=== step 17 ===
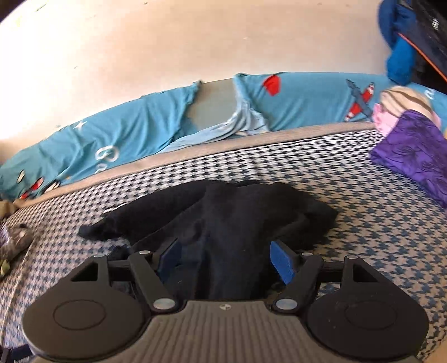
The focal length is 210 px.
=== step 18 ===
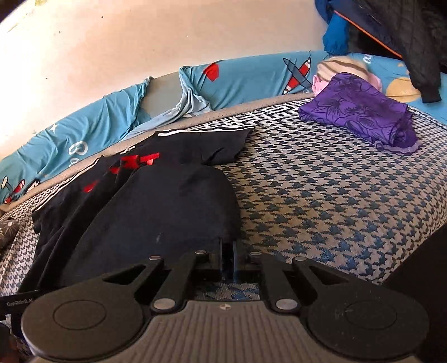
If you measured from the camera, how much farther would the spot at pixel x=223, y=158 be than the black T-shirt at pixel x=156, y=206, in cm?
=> 8.7 cm
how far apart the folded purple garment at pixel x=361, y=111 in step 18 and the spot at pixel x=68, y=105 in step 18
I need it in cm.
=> 83.7 cm
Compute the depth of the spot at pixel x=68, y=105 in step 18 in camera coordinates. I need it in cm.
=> 51.3 cm
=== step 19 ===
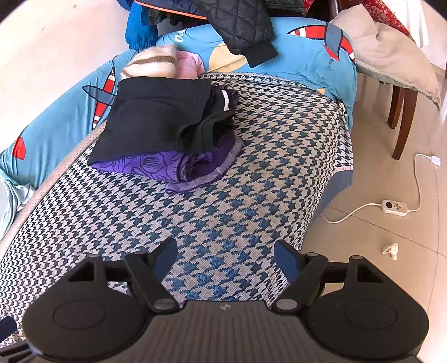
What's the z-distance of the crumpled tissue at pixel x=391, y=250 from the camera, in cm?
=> 47.1 cm
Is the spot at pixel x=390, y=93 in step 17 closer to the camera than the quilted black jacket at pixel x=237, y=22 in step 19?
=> No
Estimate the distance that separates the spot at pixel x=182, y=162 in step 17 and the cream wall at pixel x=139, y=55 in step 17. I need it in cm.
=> 34.6 cm
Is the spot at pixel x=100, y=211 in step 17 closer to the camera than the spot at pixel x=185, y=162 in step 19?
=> No
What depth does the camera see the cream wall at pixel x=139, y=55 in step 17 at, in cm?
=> 45.5 cm
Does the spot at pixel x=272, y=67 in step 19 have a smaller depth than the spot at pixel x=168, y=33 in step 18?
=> Yes
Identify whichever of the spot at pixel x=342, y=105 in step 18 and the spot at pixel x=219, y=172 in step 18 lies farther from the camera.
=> The spot at pixel x=342, y=105 in step 18
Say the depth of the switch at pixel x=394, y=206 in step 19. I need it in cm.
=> 55.7 cm
